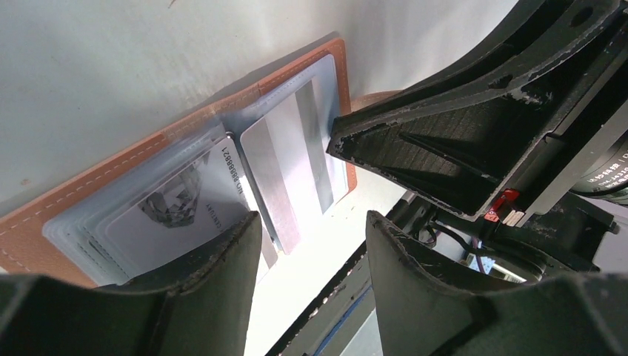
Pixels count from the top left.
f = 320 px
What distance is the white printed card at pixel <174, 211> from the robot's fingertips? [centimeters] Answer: 6.1 centimeters
